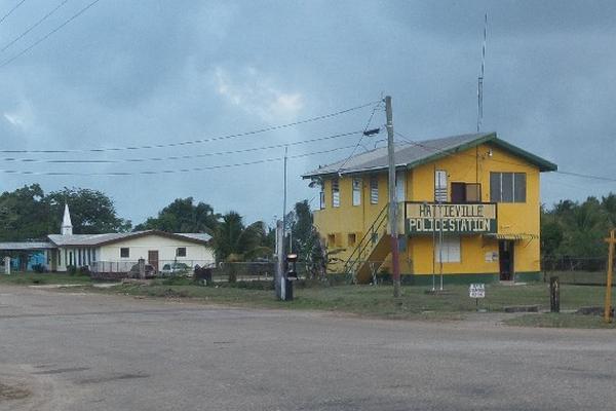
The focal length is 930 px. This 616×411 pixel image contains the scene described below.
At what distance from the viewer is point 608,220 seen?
217ft

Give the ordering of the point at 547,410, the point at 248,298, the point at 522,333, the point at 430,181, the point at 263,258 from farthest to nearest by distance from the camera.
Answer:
1. the point at 263,258
2. the point at 430,181
3. the point at 248,298
4. the point at 522,333
5. the point at 547,410

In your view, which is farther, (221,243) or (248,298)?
(221,243)

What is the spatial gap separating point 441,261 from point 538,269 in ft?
23.0

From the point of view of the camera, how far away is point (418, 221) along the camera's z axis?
154 feet

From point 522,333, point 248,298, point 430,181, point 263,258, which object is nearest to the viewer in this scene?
point 522,333

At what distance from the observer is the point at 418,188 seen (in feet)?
157

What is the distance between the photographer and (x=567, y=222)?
69.5m

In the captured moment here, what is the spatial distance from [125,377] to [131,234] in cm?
6196

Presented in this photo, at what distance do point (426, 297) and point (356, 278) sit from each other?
14.2 metres

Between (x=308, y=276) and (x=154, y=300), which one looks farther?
(x=308, y=276)

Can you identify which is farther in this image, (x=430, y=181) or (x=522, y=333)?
(x=430, y=181)

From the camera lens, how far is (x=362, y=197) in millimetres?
51188

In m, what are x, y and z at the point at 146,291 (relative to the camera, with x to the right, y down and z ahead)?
(-8.24, 4.37, 47.25)

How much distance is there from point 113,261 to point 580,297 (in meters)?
47.7

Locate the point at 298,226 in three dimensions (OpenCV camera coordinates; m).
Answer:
(-0.81, 1.74, 76.56)

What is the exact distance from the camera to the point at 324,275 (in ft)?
159

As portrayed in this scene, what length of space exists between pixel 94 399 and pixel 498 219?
128 feet

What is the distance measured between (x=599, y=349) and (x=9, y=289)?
4551 cm

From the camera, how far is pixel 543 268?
54188 millimetres

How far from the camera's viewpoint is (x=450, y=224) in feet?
156

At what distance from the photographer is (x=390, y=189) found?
111ft

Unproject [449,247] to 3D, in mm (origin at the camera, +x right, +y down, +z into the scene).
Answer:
(7476, 2202, 49094)
